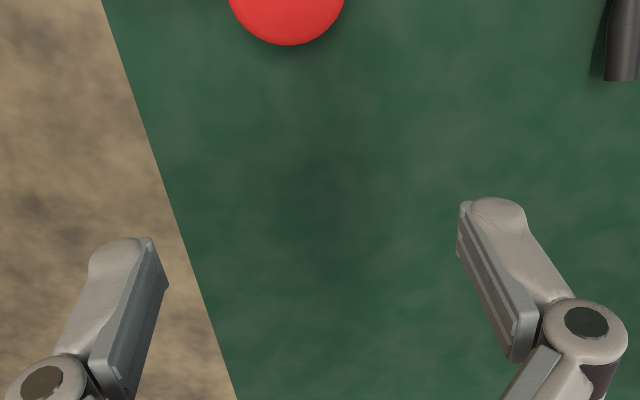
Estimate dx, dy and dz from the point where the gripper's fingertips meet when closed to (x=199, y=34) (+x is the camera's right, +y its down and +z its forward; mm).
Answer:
(-85, -131, 249)

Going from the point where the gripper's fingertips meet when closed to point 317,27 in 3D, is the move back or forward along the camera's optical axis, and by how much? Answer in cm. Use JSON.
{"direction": "forward", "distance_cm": 20.5}

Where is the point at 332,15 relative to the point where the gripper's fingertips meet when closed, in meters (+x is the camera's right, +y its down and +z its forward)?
(0.011, -0.128, 0.203)

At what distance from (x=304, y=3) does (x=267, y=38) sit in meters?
0.03

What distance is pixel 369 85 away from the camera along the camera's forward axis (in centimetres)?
40.1

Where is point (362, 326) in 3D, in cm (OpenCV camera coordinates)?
(4.9, 14.5, 57.8)

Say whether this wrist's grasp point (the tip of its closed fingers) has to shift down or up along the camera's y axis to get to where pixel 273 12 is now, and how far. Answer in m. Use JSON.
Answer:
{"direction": "up", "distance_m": 0.128}

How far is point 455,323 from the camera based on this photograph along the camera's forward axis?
1.922 feet

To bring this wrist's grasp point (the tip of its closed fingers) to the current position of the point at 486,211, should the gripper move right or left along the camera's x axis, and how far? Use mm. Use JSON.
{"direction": "right", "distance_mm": 39}

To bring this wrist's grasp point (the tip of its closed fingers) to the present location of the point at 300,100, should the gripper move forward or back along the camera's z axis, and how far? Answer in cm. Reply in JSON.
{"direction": "forward", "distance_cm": 28.5}

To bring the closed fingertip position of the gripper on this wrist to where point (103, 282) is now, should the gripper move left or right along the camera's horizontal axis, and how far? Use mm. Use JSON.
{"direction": "left", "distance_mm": 41}

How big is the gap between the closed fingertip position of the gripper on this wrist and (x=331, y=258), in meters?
0.40

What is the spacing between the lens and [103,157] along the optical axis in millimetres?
1313

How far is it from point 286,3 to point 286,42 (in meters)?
0.03

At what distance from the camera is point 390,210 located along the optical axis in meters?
0.48

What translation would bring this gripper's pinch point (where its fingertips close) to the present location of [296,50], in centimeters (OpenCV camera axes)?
(-1.5, -12.3, 26.0)

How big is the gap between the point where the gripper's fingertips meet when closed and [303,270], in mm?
404

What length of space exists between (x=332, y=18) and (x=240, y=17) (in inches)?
2.31

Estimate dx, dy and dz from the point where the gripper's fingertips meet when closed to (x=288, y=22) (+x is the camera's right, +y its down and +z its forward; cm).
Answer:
(-1.7, -12.3, 20.1)

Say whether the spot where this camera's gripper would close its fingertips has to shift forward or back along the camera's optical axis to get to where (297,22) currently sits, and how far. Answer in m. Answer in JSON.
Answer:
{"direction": "forward", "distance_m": 0.202}
